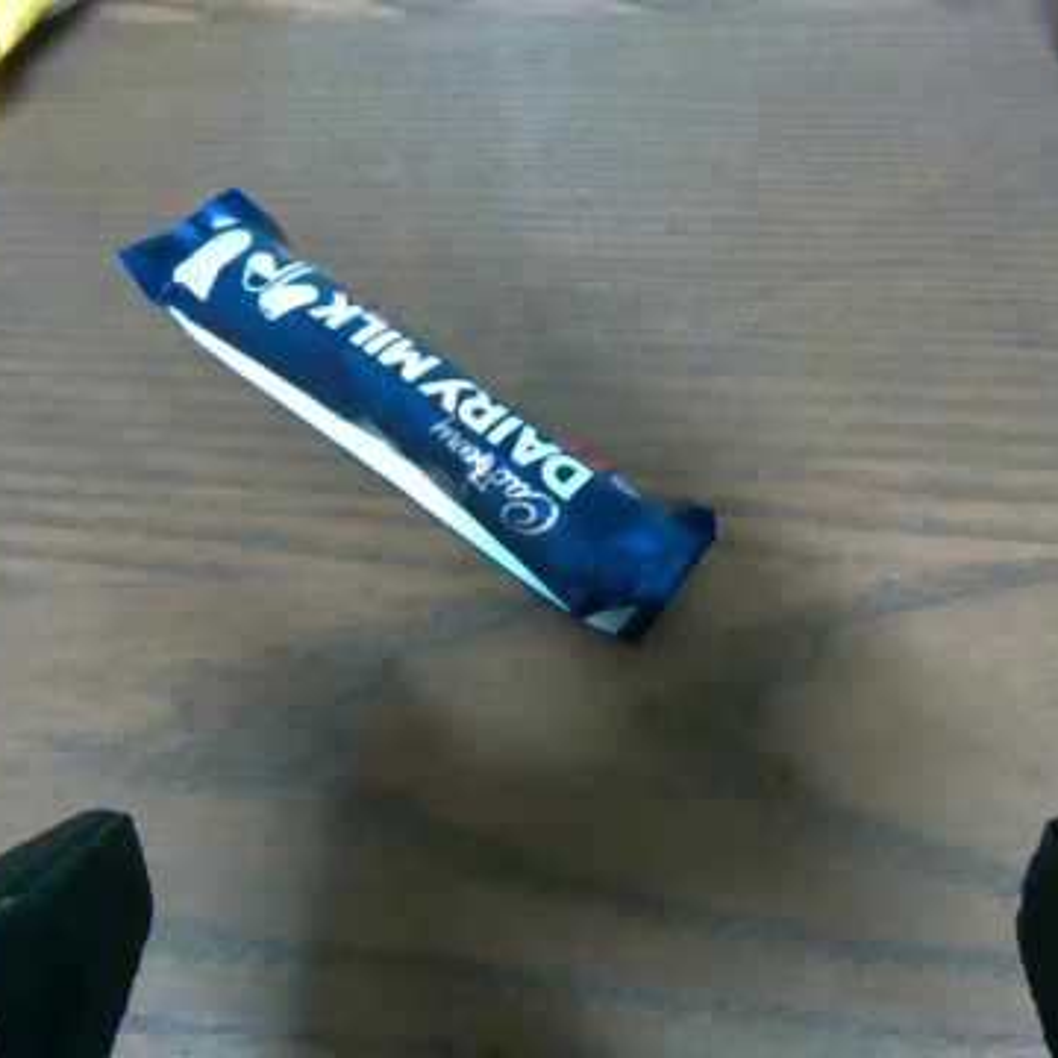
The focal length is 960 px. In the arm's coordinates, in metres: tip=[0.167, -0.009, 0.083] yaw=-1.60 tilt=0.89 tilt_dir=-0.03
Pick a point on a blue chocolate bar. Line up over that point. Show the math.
Blue chocolate bar: at (501, 480)
Going straight down, the gripper lands at: (568, 918)
Offset right in the picture ≈ -0.015 m
Offset up in the picture ≈ 0.082 m
Picture right, in the arm's axes = (cos(yaw), sin(yaw)) = (cos(-1.60), sin(-1.60)) = (-0.029, -1.000)
Picture up, in the arm's axes = (-sin(yaw), cos(yaw)) = (1.000, -0.029)
Move = offset right × picture right + offset up × picture up = -0.015 × (-0.029, -1.000) + 0.082 × (1.000, -0.029) = (0.082, 0.013) m
Target = tip + move = (0.167, -0.009) + (0.082, 0.013) = (0.249, 0.004) m
Distance to move = √(0.082² + 0.013²) = 0.083 m
Lined up before the move (within 0.02 m)? 0.083 ≥ 0.02, so no
